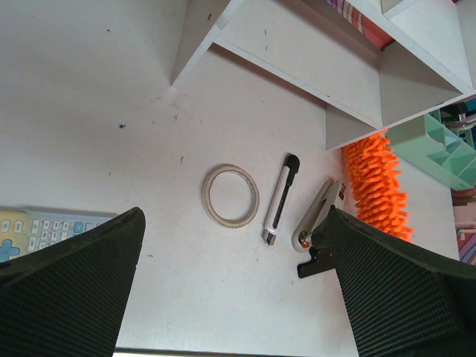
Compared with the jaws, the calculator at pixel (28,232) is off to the left.
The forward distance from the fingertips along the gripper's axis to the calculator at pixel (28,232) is 6 centimeters.
